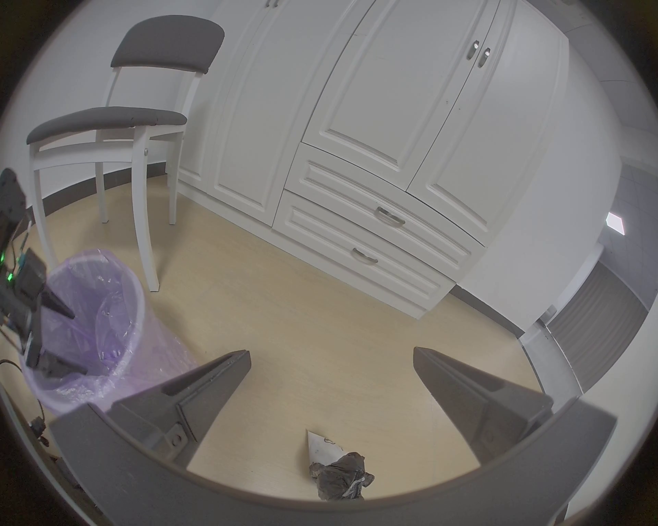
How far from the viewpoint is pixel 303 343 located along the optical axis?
0.476m

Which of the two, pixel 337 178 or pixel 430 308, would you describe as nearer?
pixel 337 178

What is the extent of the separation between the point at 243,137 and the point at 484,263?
1654mm

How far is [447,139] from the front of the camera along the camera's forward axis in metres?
0.429

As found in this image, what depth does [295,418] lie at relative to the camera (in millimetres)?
309

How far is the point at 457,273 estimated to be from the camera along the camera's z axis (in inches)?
24.32

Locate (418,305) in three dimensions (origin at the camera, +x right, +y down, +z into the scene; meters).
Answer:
(0.402, 0.192, 0.741)

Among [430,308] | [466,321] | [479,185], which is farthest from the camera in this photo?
[466,321]

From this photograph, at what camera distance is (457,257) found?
59.0 centimetres

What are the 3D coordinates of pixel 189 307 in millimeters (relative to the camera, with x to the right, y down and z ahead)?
(-380, 121, 397)

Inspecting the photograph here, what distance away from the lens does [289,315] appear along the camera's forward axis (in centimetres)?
53.3

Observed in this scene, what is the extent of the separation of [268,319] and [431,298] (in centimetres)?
66.0

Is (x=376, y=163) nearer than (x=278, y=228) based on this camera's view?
Yes

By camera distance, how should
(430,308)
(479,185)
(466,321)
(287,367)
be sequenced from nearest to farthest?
(287,367)
(479,185)
(430,308)
(466,321)

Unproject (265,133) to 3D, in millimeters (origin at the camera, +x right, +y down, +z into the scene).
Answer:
(-237, -482, 549)

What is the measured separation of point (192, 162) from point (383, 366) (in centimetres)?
119.5

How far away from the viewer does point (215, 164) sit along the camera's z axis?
0.648m

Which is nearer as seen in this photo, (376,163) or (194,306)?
(194,306)

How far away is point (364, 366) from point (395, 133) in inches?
28.87

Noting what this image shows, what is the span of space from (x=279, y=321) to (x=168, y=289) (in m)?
0.346

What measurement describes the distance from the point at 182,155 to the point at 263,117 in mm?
520

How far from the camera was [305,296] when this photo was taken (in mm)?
629

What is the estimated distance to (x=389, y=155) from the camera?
50.5 cm
